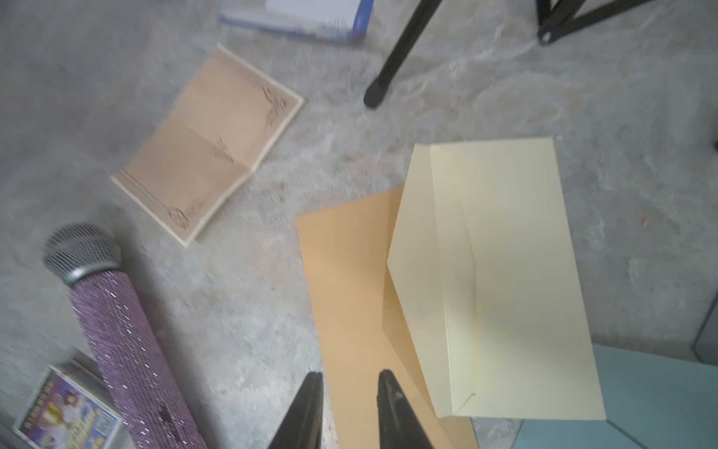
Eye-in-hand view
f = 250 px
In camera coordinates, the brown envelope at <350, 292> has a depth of 23.5 cm.
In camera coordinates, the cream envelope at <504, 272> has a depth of 22.4 cm.
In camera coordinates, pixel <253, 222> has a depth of 25.7 cm.
